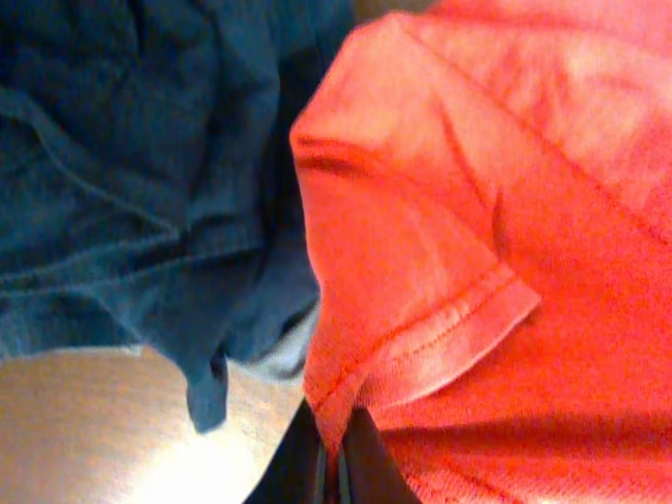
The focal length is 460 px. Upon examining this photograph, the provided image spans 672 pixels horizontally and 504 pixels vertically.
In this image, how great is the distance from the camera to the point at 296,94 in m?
0.162

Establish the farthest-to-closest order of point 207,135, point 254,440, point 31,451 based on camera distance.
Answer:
point 31,451 > point 254,440 > point 207,135

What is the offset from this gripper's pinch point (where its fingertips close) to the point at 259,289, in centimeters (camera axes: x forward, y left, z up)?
(6.3, 2.6, 2.1)

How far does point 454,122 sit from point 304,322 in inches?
3.61

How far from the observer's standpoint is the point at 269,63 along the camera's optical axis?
0.506 ft

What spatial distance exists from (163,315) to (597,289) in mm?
149

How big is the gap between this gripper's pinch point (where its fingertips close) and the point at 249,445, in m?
0.167

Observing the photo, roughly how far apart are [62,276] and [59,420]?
0.158 m

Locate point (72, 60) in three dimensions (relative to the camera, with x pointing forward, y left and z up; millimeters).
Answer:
(170, 100, 72)

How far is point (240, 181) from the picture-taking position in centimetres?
15.5

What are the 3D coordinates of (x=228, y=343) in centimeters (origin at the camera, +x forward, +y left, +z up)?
(15.9, 3.8, -3.2)

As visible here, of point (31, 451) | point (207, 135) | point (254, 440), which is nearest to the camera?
point (207, 135)

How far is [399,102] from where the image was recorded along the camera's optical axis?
159mm

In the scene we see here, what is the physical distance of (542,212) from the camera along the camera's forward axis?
16.0cm

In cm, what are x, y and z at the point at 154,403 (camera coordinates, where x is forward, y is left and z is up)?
(24.9, 10.0, -8.4)

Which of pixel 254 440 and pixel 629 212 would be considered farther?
pixel 254 440

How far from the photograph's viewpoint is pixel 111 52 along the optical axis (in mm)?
167

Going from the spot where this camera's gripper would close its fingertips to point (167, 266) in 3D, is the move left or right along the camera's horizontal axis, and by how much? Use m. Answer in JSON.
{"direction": "left", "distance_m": 0.056}

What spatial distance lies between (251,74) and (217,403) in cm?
11.0

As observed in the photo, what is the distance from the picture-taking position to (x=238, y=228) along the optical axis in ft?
0.512

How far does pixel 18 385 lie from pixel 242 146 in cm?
22.6

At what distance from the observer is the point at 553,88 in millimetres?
159

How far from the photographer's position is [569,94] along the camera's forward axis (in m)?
0.159

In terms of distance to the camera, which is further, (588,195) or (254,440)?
(254,440)

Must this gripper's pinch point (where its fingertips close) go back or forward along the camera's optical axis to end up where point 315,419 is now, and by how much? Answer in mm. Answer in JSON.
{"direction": "back", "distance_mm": 17}

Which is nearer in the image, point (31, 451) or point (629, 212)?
point (629, 212)
